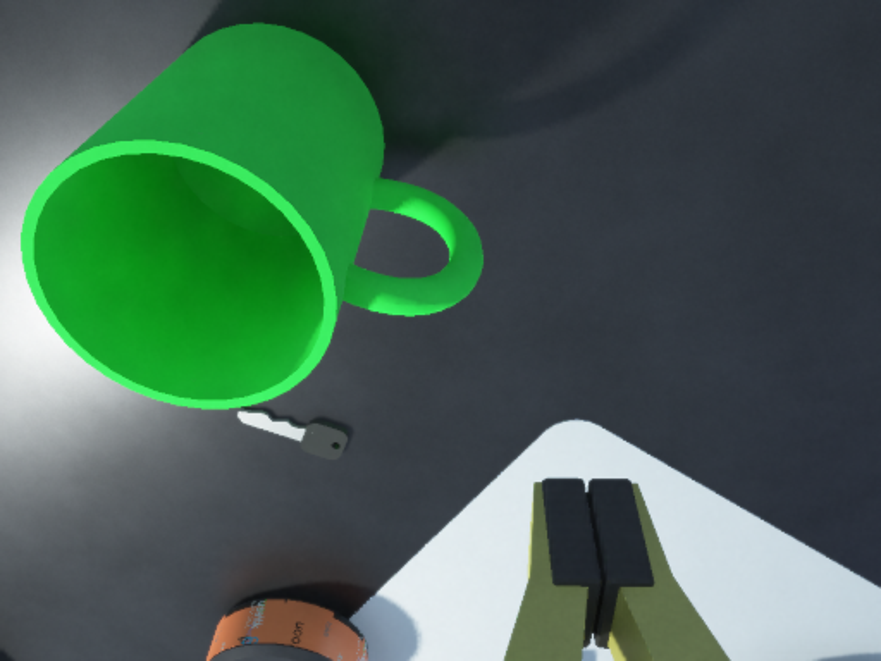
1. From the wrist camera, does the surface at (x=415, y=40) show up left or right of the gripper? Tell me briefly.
Pretty sure it's left.
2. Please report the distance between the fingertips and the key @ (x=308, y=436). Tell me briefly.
Approximately 223 millimeters.
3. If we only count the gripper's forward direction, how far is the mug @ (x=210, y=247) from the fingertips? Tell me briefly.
About 138 millimeters along the axis.
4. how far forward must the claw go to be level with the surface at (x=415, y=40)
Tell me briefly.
159 millimeters forward.
